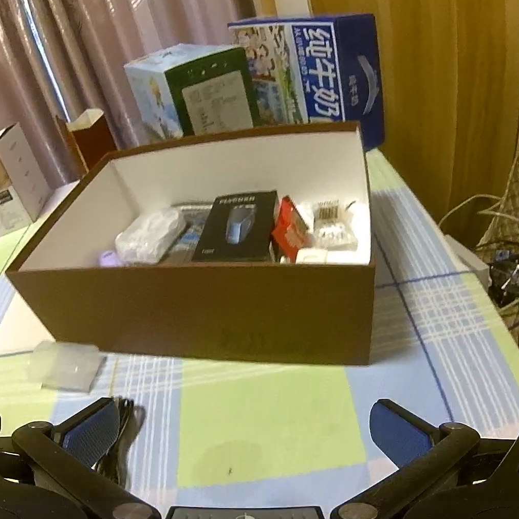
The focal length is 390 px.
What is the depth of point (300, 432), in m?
0.290
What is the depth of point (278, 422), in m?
0.301
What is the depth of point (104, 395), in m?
0.357
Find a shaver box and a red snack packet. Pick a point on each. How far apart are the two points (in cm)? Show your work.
Shaver box: at (238, 228), depth ~ 40.9 cm
Red snack packet: at (290, 233), depth ~ 39.8 cm
Difference across the image ~ 5.5 cm
Depth difference = 40.9 - 39.8 = 1.1 cm
Total distance = sqrt(difference across the image**2 + depth difference**2) = sqrt(5.5**2 + 1.1**2) = 5.6 cm
